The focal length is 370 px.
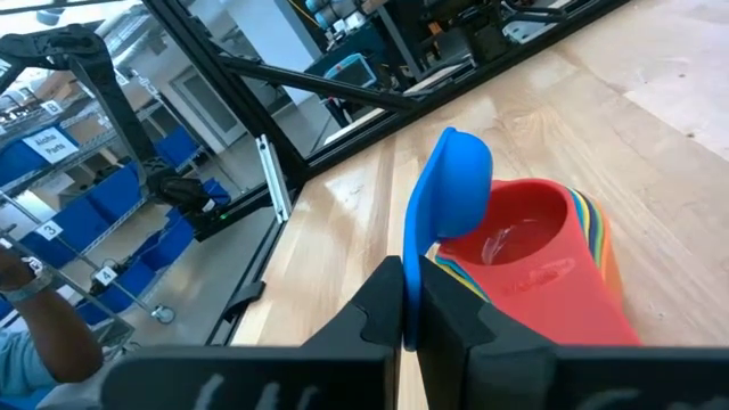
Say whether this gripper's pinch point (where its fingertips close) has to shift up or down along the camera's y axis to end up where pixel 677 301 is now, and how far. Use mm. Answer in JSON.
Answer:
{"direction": "down", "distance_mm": 24}

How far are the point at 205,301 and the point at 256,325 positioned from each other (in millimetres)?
2817

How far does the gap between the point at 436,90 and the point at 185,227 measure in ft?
11.605

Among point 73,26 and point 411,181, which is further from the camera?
point 73,26

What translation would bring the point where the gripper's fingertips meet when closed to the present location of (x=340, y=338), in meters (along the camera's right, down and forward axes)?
(-0.015, 0.003, -0.049)

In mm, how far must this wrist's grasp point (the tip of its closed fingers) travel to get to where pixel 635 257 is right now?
158

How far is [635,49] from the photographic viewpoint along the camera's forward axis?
34.8 cm

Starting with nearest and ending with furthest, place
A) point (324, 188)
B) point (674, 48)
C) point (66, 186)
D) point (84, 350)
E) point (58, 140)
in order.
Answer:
point (674, 48), point (324, 188), point (84, 350), point (58, 140), point (66, 186)

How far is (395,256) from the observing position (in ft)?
0.347

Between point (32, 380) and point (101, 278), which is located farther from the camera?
point (101, 278)

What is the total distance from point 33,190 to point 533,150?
375.3 centimetres

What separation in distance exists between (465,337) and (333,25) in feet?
9.180

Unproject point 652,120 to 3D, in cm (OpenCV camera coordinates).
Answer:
(20.8, -6.4, 26.5)

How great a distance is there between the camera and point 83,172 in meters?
3.227

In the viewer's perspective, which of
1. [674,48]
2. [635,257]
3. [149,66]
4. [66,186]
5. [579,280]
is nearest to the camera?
[579,280]

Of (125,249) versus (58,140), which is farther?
(125,249)

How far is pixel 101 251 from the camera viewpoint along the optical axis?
301.1 centimetres

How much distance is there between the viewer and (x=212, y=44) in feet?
1.757

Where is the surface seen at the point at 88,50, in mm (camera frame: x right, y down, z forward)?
(-442, -253, 586)

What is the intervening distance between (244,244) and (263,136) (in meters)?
2.958

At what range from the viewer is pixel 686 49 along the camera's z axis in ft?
0.994

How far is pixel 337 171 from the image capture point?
1.926 feet

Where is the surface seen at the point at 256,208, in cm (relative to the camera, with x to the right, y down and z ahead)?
(-20.1, 0.0, 69.2)

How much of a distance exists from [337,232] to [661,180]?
0.960 feet

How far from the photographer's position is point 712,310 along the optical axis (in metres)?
0.157

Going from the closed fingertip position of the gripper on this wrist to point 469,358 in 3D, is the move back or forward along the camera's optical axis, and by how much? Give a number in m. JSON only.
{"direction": "back", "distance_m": 0.052}

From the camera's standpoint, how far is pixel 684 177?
21.4 centimetres
